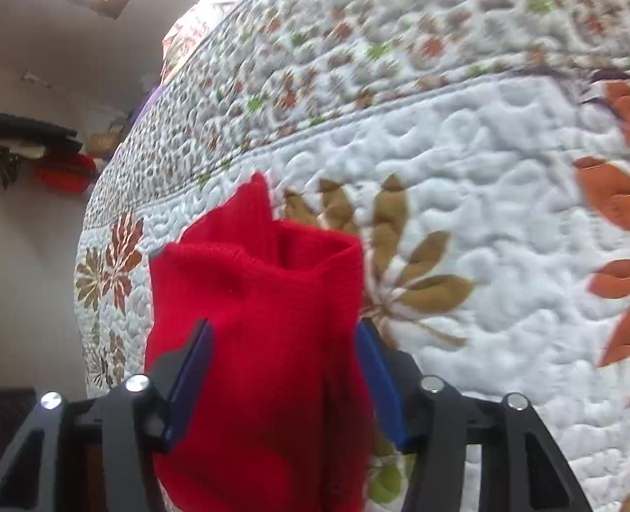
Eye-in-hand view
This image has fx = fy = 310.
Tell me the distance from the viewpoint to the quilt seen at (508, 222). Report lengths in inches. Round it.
About 4 inches.
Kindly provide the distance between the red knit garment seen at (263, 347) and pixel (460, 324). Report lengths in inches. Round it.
About 3 inches.
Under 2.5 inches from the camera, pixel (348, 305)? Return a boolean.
False
